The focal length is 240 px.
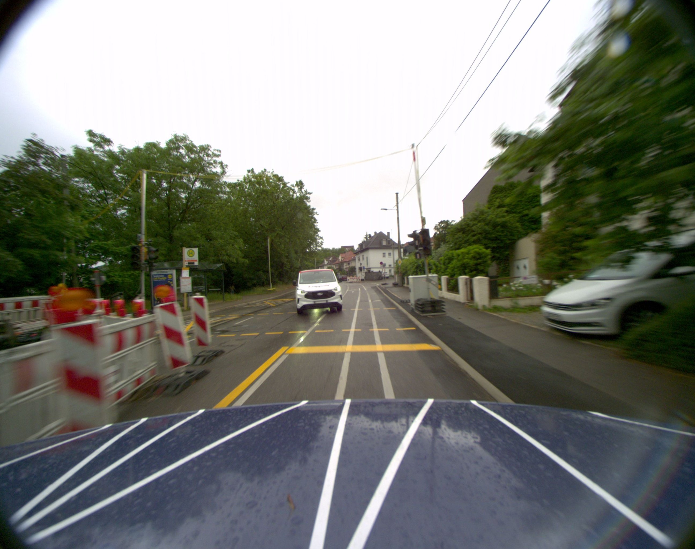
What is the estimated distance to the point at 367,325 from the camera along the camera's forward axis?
827 cm

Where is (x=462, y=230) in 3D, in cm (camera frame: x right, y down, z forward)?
(802, -328, 1718)

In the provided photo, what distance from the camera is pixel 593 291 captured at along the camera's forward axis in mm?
4922

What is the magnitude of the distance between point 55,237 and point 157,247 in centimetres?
742

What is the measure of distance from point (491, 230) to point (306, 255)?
51159mm

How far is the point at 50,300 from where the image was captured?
29.0 feet

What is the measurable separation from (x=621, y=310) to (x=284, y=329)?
7.87 m

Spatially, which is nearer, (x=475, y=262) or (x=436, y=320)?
(x=436, y=320)

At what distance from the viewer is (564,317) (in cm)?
489

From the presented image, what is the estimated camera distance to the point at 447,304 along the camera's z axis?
11569 mm

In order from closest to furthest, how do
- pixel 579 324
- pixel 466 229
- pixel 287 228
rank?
1. pixel 579 324
2. pixel 466 229
3. pixel 287 228

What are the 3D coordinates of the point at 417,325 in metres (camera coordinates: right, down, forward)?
(2.17, 1.51, 7.74)

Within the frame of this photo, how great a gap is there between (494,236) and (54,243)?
73.5 ft

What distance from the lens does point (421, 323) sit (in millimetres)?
7887

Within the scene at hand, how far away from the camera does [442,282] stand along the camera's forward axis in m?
12.4

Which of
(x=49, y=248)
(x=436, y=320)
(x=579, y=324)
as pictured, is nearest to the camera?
(x=579, y=324)

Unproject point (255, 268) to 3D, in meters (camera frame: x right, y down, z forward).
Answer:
(-12.38, -1.19, 32.30)

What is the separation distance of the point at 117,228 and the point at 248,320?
12027mm

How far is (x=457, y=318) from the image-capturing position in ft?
27.8

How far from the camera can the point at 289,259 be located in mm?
34237

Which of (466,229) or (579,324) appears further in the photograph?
(466,229)

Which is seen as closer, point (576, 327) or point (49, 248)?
point (576, 327)

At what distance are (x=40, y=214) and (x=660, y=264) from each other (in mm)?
16733
